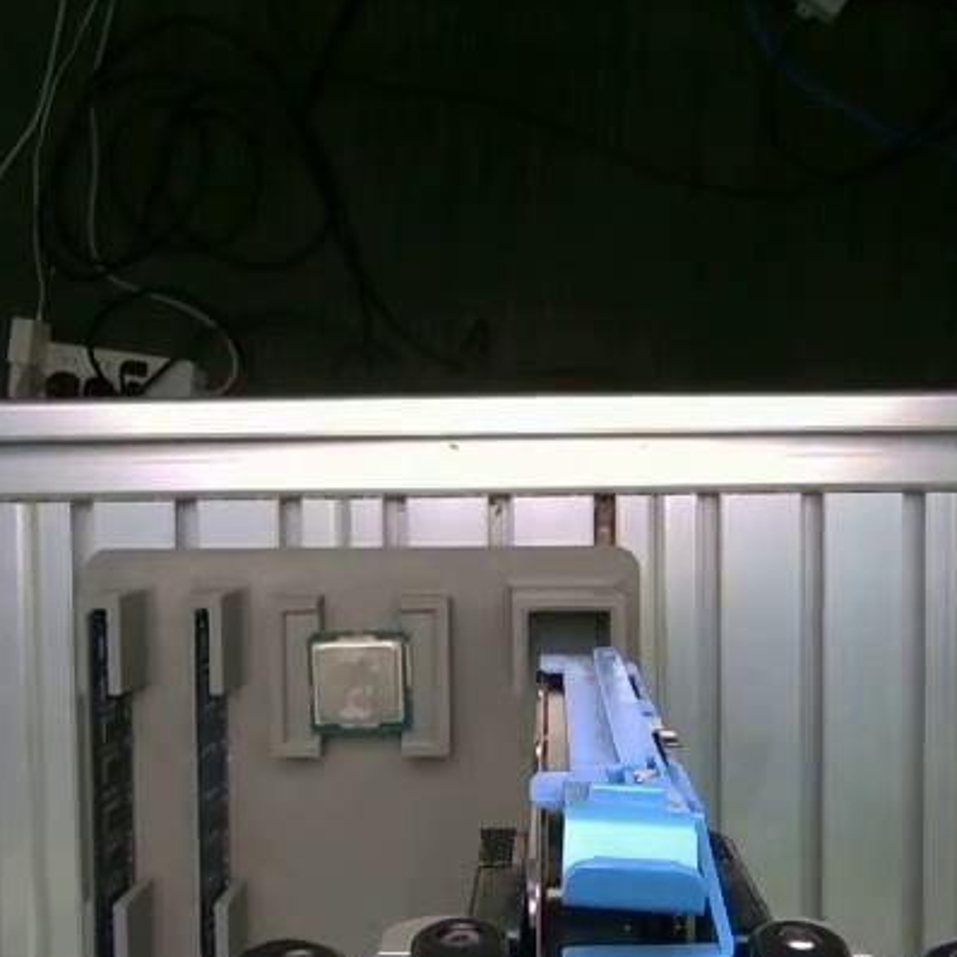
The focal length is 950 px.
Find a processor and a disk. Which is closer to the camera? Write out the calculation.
Processor: pixel (359, 681), depth ≈ 34.3 cm
Disk: pixel (616, 818), depth ≈ 12.9 cm
Compare the depths: 12.9 < 34.3
Closer to the camera: disk
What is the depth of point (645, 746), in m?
0.164
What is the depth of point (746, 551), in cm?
36.7
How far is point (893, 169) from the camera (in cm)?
119.4
